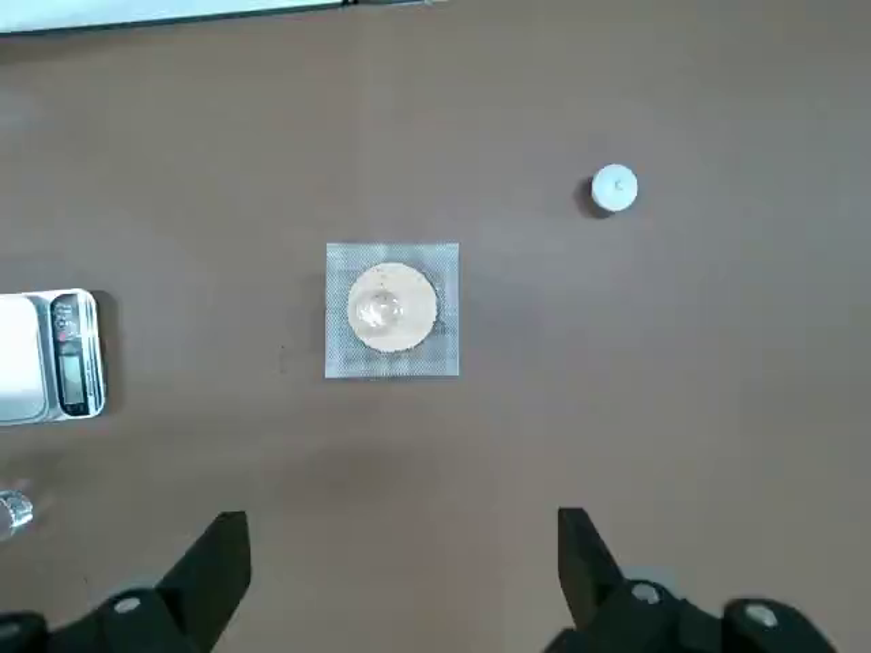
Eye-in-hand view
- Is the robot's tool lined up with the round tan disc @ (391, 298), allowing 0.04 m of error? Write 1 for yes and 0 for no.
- 0
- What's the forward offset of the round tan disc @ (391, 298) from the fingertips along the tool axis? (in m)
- That'd be 0.341 m.
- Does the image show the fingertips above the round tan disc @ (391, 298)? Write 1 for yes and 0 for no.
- 0.
